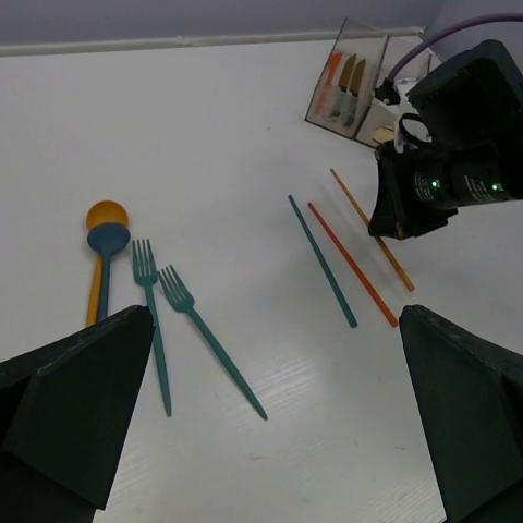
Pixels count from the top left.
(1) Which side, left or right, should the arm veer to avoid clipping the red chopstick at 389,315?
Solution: left
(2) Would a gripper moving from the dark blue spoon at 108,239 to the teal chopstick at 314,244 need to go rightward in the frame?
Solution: yes
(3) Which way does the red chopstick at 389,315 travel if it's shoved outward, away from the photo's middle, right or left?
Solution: right
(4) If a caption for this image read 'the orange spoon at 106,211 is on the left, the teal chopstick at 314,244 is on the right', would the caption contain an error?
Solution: no
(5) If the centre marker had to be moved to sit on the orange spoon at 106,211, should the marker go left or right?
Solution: left
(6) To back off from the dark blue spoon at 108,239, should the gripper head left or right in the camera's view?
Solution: right
